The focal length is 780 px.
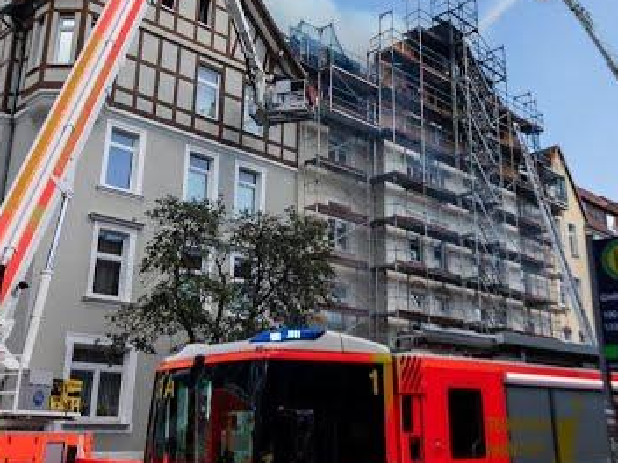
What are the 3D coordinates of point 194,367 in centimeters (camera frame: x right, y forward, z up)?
(-124, 866, -147)

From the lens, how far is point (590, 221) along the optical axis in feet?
153

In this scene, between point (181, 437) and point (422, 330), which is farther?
point (422, 330)

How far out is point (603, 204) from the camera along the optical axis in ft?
162

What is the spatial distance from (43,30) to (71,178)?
11.5 metres

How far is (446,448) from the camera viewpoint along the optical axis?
9.28m

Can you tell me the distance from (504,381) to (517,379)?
11.5 inches

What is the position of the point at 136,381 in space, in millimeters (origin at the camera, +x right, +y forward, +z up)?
(-4727, 21966, -4082)

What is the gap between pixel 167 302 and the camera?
19.5 m

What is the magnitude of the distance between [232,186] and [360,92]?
8.73 metres

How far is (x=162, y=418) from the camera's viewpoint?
891 centimetres

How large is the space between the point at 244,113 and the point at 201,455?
19.6 meters

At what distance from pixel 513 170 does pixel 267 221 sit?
19626mm

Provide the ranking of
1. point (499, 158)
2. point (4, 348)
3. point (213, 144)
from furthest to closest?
point (499, 158) → point (213, 144) → point (4, 348)

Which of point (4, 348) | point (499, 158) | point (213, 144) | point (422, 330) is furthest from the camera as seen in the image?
point (499, 158)

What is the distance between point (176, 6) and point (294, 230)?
31.8ft

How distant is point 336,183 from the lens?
97.3ft

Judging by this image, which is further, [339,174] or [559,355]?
[339,174]

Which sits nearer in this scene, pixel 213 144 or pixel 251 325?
pixel 251 325

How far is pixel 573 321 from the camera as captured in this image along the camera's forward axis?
39.3 metres

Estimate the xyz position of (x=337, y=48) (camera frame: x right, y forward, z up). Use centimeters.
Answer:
(119, 3129, 750)

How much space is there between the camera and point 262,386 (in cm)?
806

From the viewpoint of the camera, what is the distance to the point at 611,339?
7.11 metres
